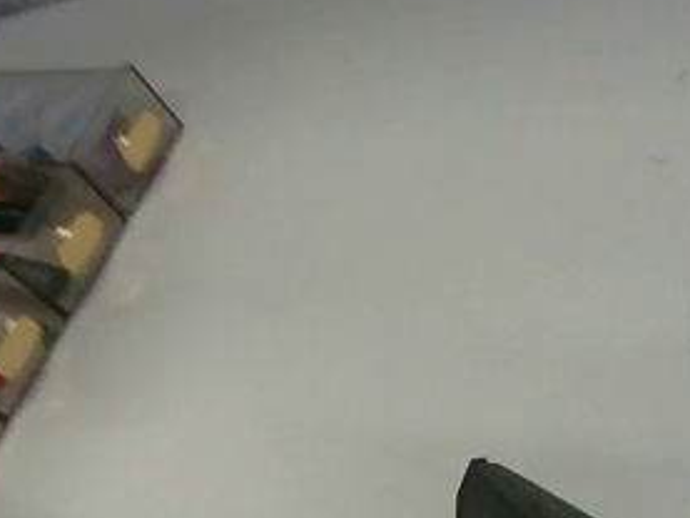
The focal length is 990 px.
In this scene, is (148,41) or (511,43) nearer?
(511,43)

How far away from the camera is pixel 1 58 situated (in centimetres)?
88.3

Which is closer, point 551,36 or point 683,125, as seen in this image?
point 683,125

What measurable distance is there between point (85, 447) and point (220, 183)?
189 mm

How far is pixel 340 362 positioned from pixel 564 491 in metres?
0.137

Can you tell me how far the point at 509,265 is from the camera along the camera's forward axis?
493 millimetres

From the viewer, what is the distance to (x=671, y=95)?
0.512 meters

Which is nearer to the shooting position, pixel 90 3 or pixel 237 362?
pixel 237 362

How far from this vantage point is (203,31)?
0.743 m

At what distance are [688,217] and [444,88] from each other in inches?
6.83

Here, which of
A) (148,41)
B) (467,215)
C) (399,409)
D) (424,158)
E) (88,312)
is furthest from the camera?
(148,41)

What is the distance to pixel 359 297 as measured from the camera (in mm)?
523

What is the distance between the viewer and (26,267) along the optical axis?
602 mm

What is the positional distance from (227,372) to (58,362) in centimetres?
13.4

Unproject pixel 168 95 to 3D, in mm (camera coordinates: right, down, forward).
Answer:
(-128, -117, 716)

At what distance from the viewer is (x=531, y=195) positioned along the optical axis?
513mm

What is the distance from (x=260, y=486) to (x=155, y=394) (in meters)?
0.101

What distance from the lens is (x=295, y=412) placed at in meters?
0.498

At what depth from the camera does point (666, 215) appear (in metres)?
0.472

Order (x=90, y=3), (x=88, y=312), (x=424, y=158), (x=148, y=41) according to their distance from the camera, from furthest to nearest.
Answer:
(x=90, y=3) > (x=148, y=41) > (x=88, y=312) > (x=424, y=158)

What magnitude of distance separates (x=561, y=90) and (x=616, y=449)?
210mm

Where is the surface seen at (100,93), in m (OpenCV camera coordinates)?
(-0.161, -0.109, 0.647)

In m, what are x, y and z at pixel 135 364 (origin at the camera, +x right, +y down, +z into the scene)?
(-0.123, 0.062, 0.569)
